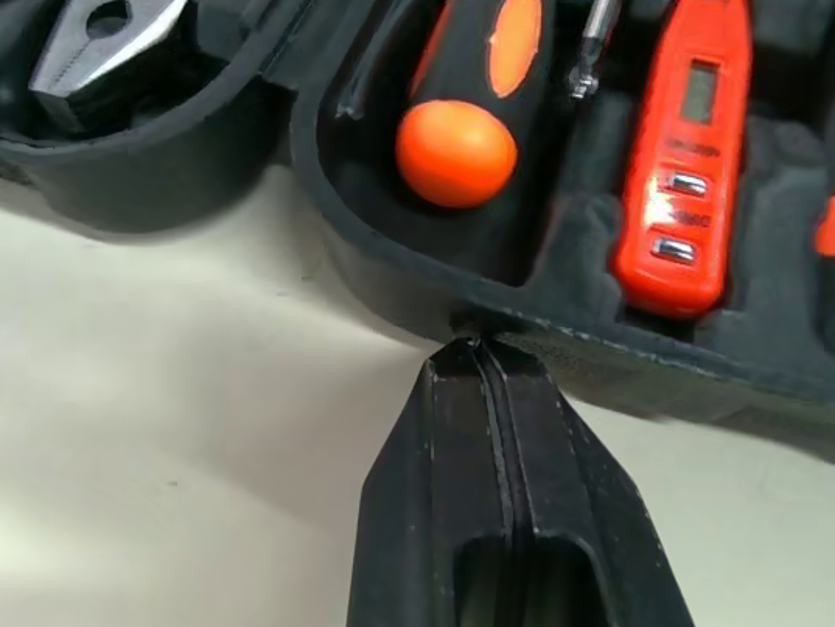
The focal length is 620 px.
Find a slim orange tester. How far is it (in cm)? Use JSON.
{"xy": [684, 140], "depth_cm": 10.4}
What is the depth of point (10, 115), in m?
0.10
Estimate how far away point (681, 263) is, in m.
0.09
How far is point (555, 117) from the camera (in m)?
0.12
